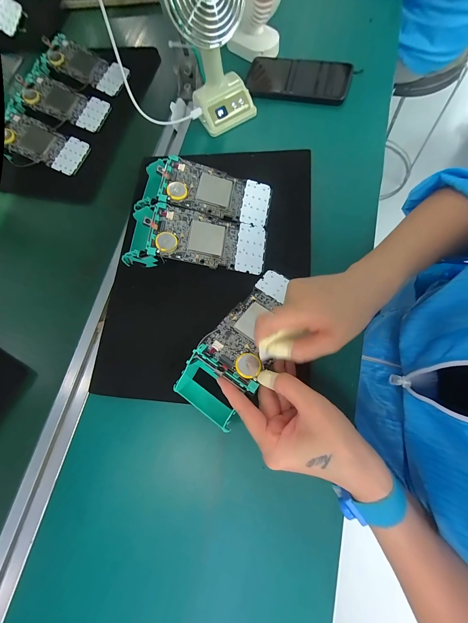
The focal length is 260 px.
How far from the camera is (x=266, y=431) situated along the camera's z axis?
0.663ft

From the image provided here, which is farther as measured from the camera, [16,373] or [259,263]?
[16,373]

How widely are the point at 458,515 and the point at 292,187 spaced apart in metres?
0.360

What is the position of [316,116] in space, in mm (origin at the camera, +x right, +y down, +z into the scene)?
(128, -305, 401)

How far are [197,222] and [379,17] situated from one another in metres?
0.764

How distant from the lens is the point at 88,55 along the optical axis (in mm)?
463

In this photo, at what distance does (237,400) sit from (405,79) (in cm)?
105.1

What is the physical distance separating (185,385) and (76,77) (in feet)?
1.881

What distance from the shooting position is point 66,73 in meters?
0.454

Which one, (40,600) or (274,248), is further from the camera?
(40,600)

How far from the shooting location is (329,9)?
23.33 inches

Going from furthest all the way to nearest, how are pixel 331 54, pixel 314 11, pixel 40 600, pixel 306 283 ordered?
1. pixel 331 54
2. pixel 314 11
3. pixel 40 600
4. pixel 306 283

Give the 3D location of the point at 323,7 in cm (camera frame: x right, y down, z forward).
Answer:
(20.5, -69.8, 58.7)

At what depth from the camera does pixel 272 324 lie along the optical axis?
0.694 ft

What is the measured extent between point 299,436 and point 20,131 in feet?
1.956

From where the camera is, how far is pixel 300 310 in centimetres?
20.7

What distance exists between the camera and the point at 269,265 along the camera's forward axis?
0.311 metres

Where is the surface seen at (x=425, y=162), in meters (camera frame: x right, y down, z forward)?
(1.082, -0.842, 1.448)

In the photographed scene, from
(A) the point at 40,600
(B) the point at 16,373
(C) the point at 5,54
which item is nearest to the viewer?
(B) the point at 16,373

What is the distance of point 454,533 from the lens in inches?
6.79

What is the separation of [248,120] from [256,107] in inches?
0.85

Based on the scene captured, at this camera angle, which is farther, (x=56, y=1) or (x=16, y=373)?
(x=56, y=1)

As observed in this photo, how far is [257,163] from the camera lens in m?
0.361
